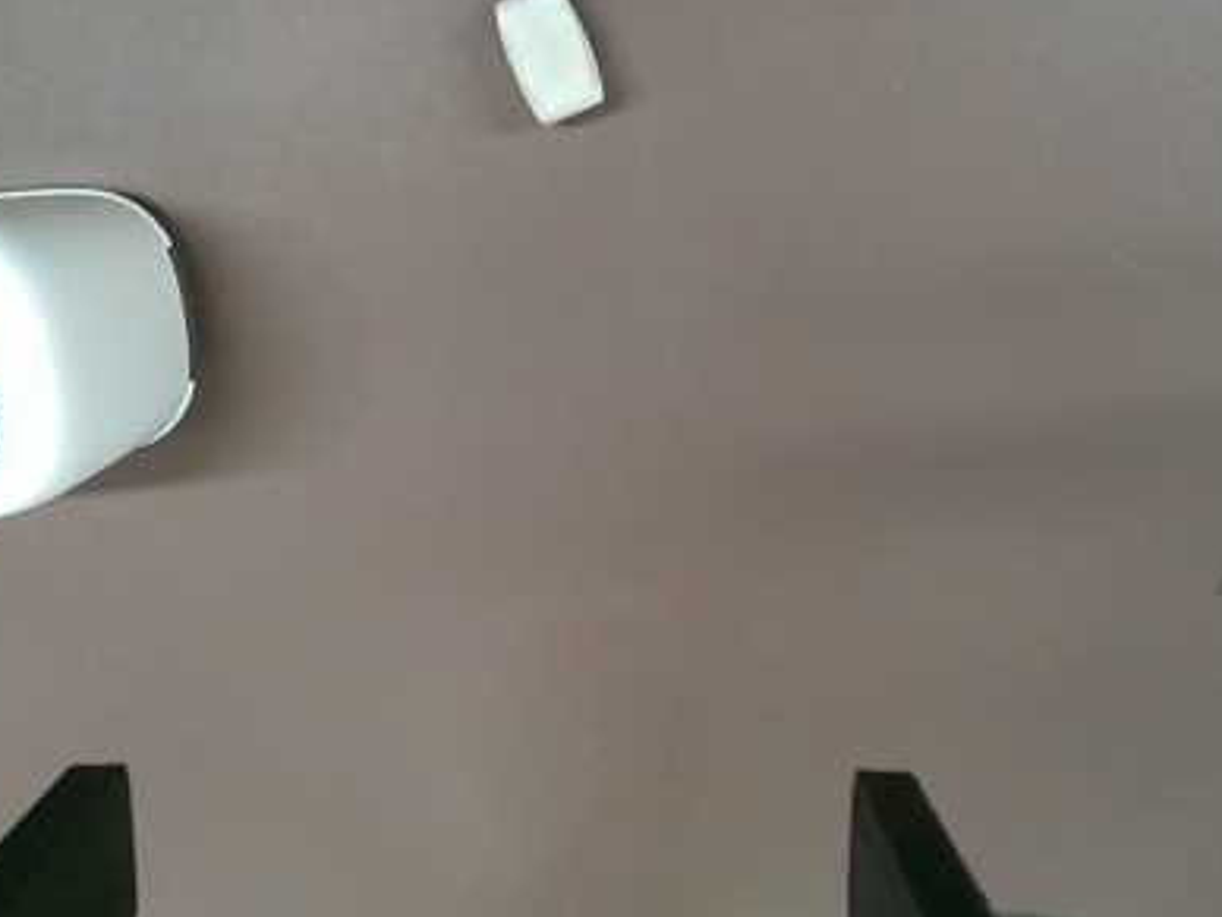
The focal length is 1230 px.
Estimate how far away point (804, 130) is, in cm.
61.1
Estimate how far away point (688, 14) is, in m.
0.602
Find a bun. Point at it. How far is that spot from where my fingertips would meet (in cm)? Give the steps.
Where the fingertips would meet: pixel (490, 844), depth ≈ 16.4 cm
Bun: pixel (549, 48), depth ≈ 57.9 cm
Ahead = object depth - fingertip depth = 57.9 - 16.4 = 41.5 cm
Right of the fingertips ≈ 0.2 cm
Down from the fingertips ≈ -22.0 cm
Distance = √(ahead² + right² + down²) = √(41.5² + 0.2² + (-22.0)²) = 47.0 cm
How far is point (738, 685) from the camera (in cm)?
67.0
